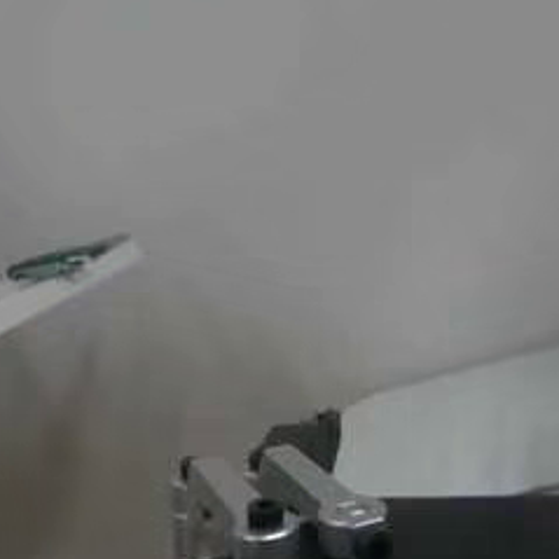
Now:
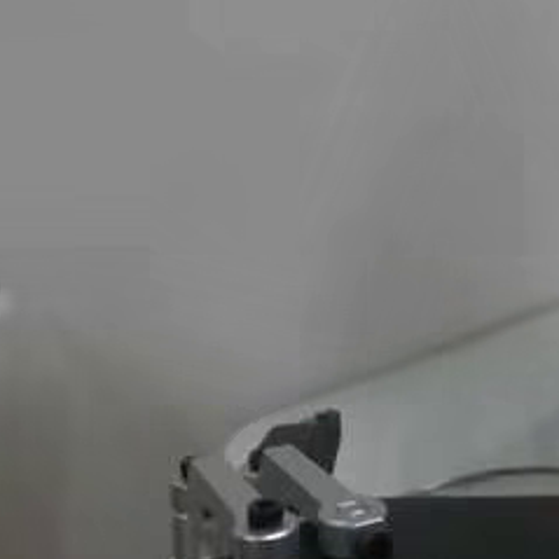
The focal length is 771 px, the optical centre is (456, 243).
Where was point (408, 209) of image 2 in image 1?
[542, 178]
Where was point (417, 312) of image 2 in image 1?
[545, 290]
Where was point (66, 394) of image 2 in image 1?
[185, 347]
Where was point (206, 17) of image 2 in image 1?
out of view
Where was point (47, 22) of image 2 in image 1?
out of view
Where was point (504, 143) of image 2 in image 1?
out of view
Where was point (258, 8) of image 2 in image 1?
out of view
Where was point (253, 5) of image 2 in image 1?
out of view
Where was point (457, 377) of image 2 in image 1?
out of view
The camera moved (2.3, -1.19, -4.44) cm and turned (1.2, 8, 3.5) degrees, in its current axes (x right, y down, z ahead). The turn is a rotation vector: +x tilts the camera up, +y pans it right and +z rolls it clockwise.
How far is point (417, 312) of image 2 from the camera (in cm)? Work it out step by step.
In image 1: (545, 290)
Lens distortion: small
With the camera's turn undone = (545, 290) rotated by (-1.2, -8, -3.5) degrees = (440, 304)
Shift in x = 440 − 417 = 23 px
Pixels from centre = 440 − 456 = -16 px
Depth = (focal length × move right − pixels from centre × move ahead) / shift = (771 × 2.3 − (-16) × (-4.44)) / 23 = (1773.3 − 71.04) / 23 = 1702.26 / 23 = 74.0 cm
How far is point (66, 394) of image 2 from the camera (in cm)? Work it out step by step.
In image 1: (185, 347)
Lens distortion: small
With the camera's turn undone = (185, 347) rotated by (-1.2, -8, -3.5) degrees = (64, 391)
Shift in y = 391 − 394 = -3 px, too small to triangulate
Depth ≈ 73.8 cm
